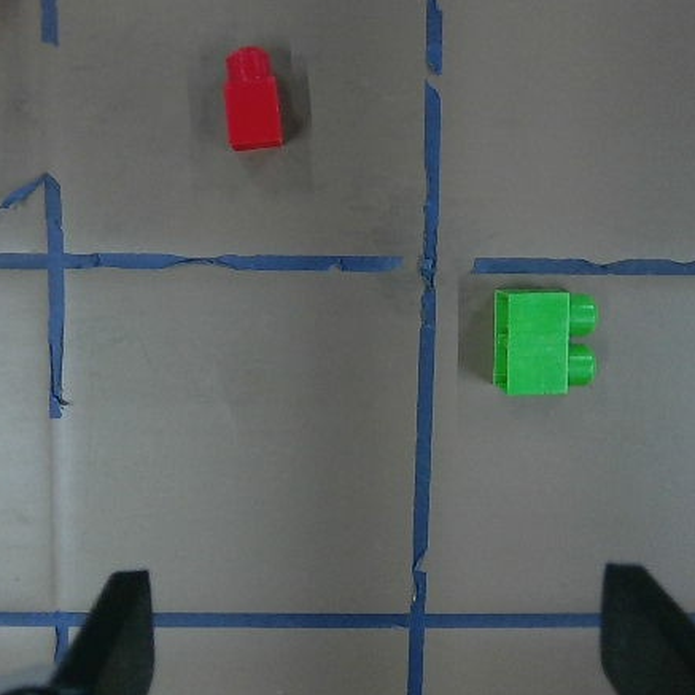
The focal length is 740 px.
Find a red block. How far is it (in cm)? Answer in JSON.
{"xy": [248, 91], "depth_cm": 43.1}
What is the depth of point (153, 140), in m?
0.464
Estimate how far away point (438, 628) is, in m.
0.500
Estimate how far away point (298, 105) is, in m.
0.462
